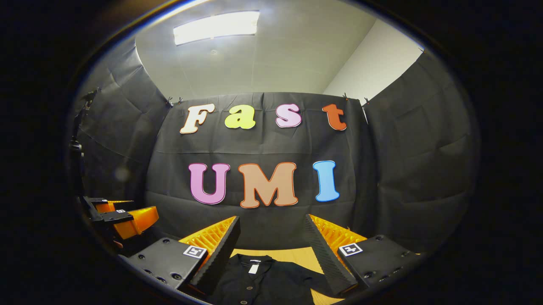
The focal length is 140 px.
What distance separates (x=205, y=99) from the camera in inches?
40.24

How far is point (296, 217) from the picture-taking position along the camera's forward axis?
81.5 centimetres

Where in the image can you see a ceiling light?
(216, 27)

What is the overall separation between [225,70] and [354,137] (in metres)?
2.160

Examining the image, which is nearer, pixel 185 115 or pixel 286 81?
pixel 185 115

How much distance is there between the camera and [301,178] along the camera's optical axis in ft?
2.924

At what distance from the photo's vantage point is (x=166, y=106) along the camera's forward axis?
0.877 meters

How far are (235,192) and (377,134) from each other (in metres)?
1.311

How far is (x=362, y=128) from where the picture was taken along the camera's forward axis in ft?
3.329

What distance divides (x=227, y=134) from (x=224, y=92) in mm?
1930

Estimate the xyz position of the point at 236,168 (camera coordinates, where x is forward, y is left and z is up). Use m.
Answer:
(0.898, 0.207, -0.022)

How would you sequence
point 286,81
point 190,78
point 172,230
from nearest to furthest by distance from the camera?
point 172,230, point 190,78, point 286,81

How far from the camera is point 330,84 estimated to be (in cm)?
212.5

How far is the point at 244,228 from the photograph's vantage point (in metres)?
0.787

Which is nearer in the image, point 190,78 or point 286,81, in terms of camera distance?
point 190,78

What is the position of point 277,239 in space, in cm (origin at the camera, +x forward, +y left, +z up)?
(77.3, -5.9, -52.8)

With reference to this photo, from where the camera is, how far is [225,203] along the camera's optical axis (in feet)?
2.720

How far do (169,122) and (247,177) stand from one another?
82.0 cm
